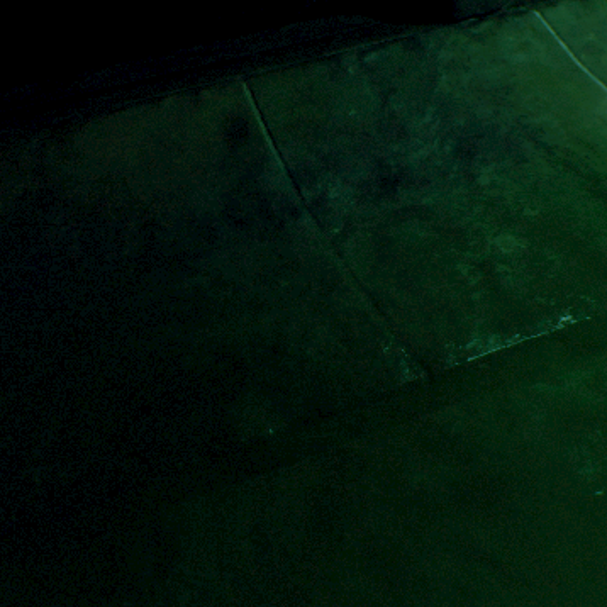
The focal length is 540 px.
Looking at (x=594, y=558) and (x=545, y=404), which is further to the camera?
(x=545, y=404)

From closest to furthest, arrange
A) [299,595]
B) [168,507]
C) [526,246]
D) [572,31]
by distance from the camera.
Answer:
1. [299,595]
2. [168,507]
3. [526,246]
4. [572,31]

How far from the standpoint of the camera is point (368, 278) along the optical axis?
148cm

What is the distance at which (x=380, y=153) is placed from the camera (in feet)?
6.06

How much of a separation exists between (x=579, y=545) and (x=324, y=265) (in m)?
0.84

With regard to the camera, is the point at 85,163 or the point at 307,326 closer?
the point at 307,326

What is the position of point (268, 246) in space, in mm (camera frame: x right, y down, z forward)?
(-108, -174, 1595)

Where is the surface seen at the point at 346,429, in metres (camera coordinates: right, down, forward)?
(0.09, 0.27, 1.23)

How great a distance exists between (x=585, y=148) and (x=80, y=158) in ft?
5.55

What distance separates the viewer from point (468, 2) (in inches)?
86.7

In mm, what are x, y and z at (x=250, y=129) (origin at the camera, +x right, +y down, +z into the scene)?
(-193, -619, 1866)

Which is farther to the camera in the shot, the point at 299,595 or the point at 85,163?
the point at 85,163

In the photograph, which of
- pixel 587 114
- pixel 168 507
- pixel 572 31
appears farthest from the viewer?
pixel 572 31

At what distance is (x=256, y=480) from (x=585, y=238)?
3.57 feet

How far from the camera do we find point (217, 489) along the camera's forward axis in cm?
118

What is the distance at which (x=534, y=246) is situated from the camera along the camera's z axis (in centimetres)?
153

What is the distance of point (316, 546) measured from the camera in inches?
42.5

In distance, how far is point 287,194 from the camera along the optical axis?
1.74 meters

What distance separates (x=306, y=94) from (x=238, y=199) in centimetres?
54

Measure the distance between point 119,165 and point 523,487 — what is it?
1.47m

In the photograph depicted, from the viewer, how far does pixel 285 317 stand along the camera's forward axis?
1.40 m

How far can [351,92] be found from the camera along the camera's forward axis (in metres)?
1.97

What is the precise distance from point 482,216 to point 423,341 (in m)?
0.55
